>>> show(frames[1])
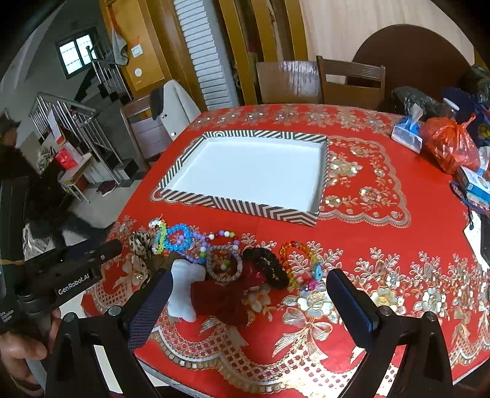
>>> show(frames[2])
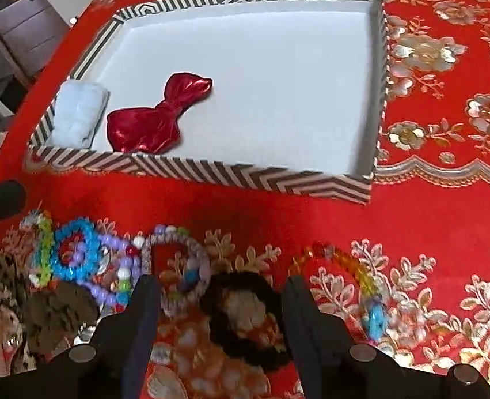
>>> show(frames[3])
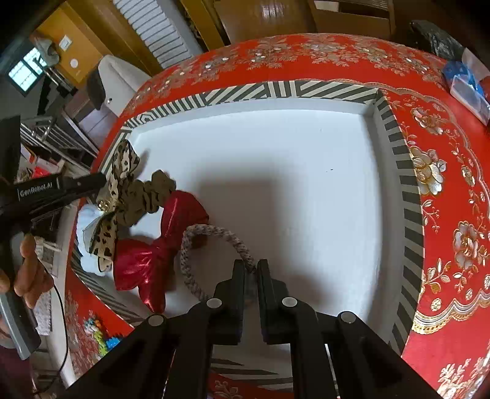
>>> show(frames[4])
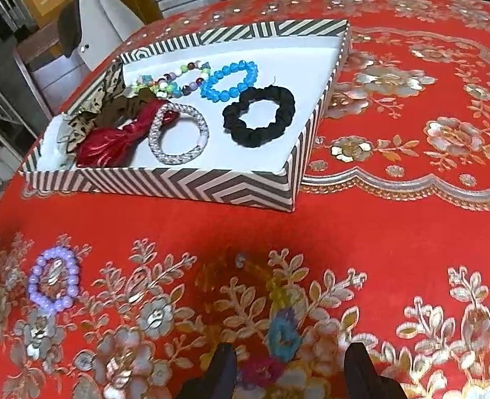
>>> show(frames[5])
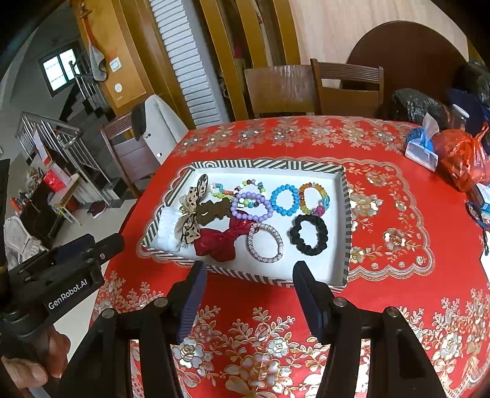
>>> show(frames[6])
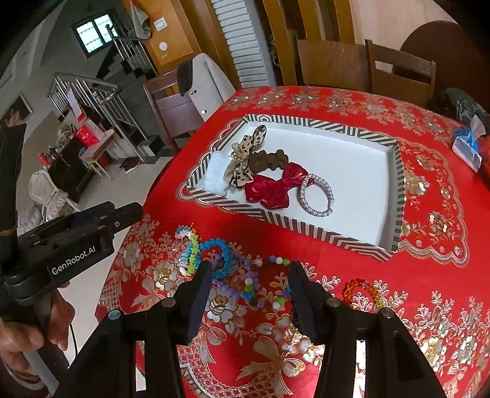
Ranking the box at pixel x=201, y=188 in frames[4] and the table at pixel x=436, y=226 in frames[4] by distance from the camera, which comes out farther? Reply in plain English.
Between the box at pixel x=201, y=188 in frames[4] and the table at pixel x=436, y=226 in frames[4], the more distant from the lens is the box.

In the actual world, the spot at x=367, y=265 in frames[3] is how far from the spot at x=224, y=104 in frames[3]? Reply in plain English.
The Euclidean distance from the spot at x=367, y=265 in frames[3] to the spot at x=224, y=104 in frames[3] measures 20.1cm.

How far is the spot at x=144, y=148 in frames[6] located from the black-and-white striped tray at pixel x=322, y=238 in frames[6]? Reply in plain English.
Straight-line distance, the spot at x=144, y=148 in frames[6] to the black-and-white striped tray at pixel x=322, y=238 in frames[6]: 228.4cm.

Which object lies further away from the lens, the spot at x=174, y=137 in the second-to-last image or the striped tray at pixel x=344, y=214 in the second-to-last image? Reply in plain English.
As for the spot at x=174, y=137 in the second-to-last image and the striped tray at pixel x=344, y=214 in the second-to-last image, the farther away is the spot at x=174, y=137 in the second-to-last image.

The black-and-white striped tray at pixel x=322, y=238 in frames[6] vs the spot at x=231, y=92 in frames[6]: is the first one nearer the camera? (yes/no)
Yes.

